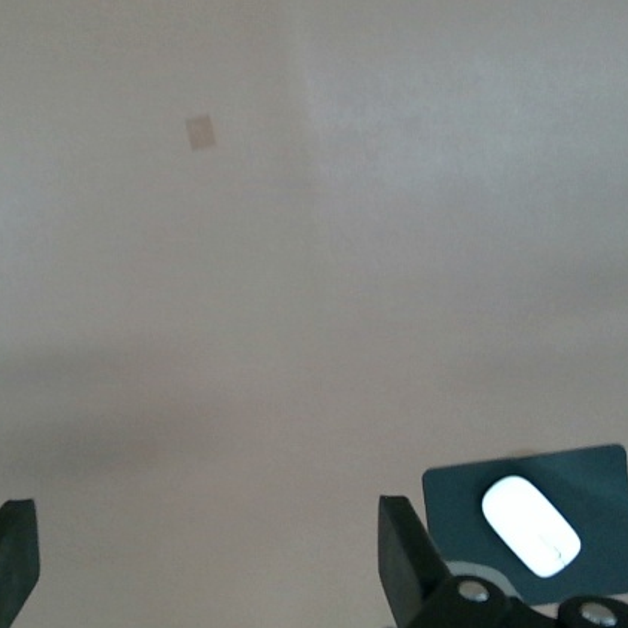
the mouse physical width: 5.9 centimetres
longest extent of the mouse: 10.9 centimetres
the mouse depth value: 55.4 centimetres
